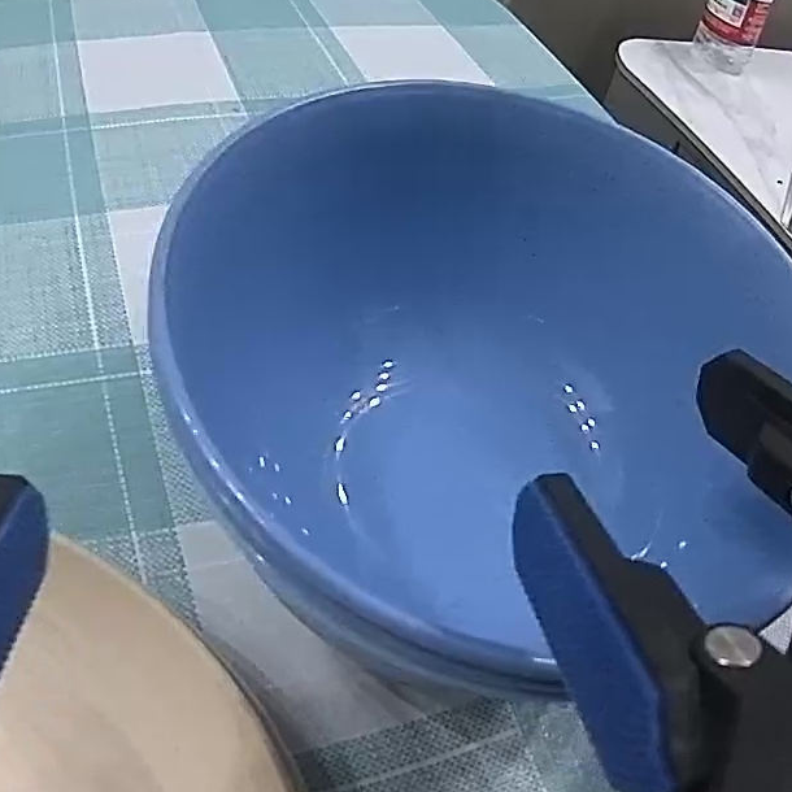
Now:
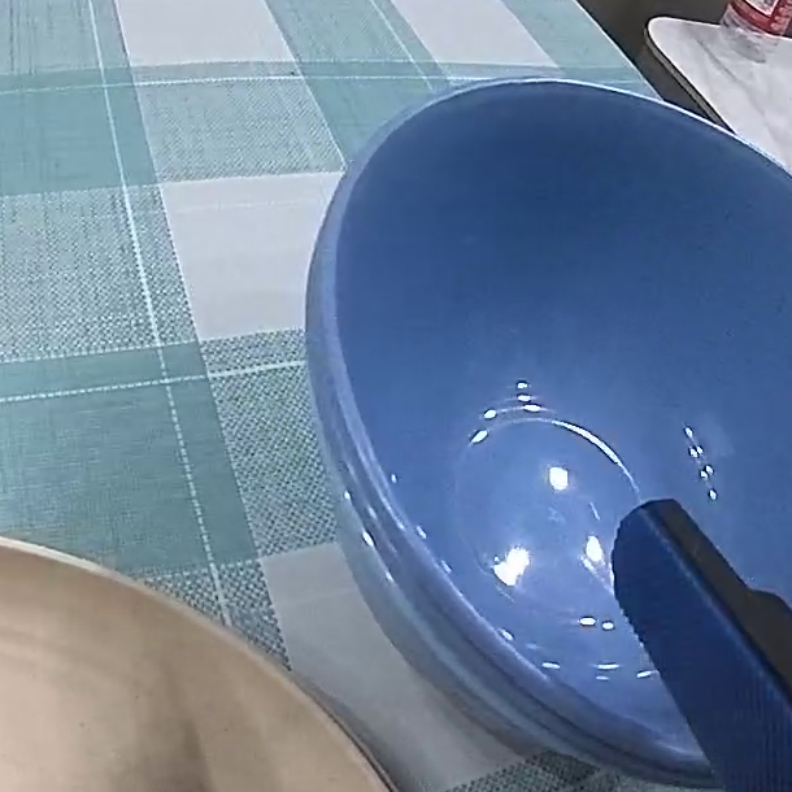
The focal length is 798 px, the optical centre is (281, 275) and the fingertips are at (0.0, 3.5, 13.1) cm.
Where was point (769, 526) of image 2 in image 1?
[654, 494]
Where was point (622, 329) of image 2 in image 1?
[501, 300]
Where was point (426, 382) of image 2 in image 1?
[292, 365]
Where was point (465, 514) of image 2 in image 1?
[348, 485]
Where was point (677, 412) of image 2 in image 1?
[560, 377]
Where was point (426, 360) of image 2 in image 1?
[293, 343]
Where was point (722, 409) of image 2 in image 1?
[605, 373]
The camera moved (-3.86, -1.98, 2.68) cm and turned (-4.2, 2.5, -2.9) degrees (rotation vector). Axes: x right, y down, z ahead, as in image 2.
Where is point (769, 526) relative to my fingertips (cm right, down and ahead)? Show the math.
Same point in image 1: (654, 494)
Lens distortion: too large to triangulate
Depth ≈ 17.6 cm
Right of the camera ≈ 13.0 cm
Down from the camera ≈ 6.7 cm
Offset = (right, down, depth) - fingertips = (13.0, 6.7, 17.6) - (0.0, 3.5, 13.1) = (13.0, 3.2, 4.5) cm
Between the fingers? no
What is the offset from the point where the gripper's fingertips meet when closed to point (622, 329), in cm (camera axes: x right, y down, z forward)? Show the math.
Same point in image 1: (501, 300)
Lens distortion: too large to triangulate
Depth ≈ 21.6 cm
Right of the camera ≈ 9.9 cm
Down from the camera ≈ 1.6 cm
Offset = (right, down, depth) - fingertips = (9.9, 1.6, 21.6) - (0.0, 3.5, 13.1) = (9.9, -1.9, 8.5) cm
Between the fingers? no
